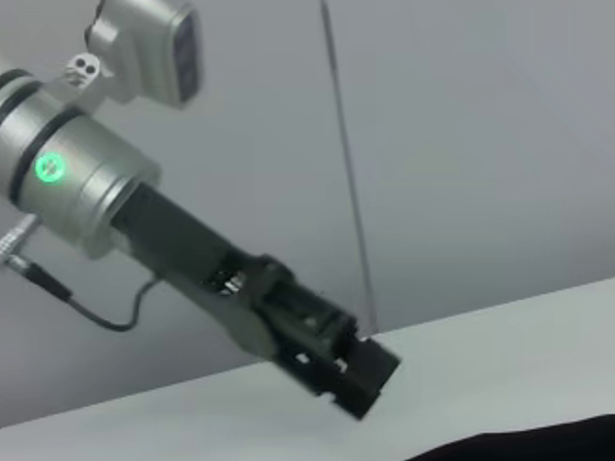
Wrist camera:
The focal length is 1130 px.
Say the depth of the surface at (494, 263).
0.899 m
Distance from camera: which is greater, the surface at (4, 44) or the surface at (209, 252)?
The surface at (4, 44)
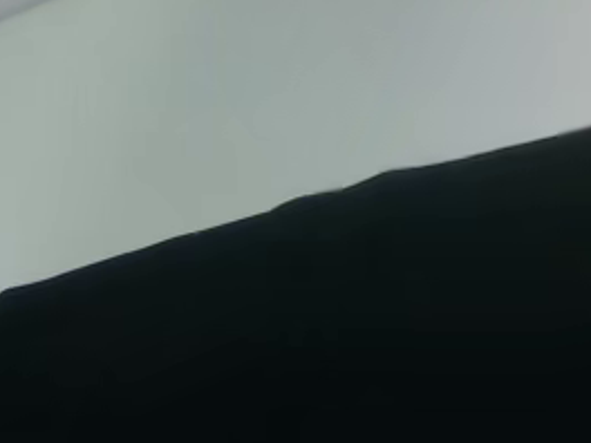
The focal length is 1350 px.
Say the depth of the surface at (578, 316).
0.473 m
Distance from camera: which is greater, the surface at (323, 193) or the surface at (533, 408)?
The surface at (323, 193)
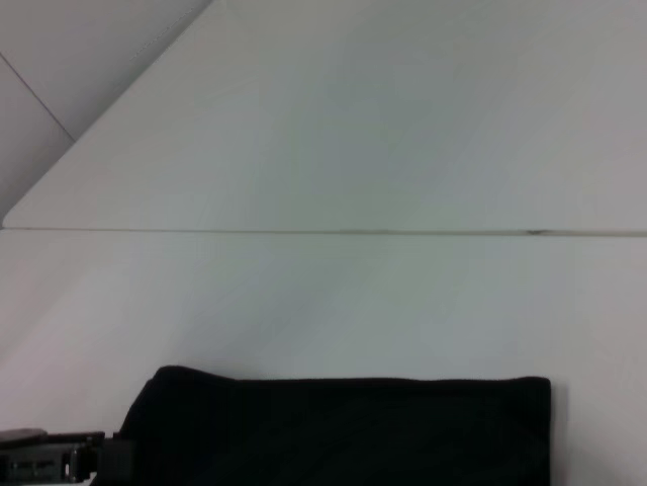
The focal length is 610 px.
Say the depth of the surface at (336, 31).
0.763 m
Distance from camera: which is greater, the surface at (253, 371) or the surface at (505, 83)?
The surface at (505, 83)
